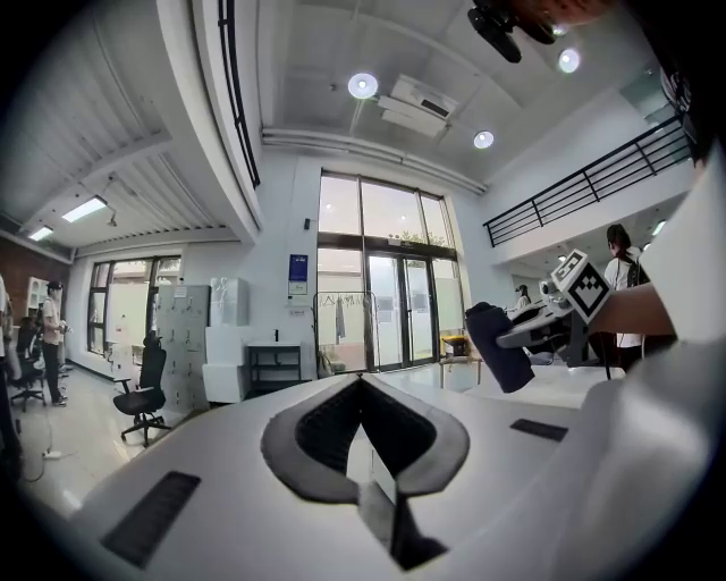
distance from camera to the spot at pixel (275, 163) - 272 centimetres
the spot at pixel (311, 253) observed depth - 267 centimetres
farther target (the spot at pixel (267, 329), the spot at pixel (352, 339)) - the spot at pixel (352, 339)
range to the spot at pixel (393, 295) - 323 centimetres
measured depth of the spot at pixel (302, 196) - 279 centimetres
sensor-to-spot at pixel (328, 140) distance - 273 centimetres
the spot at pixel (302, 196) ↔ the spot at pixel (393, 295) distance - 249 centimetres
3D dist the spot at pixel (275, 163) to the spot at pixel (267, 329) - 310 centimetres
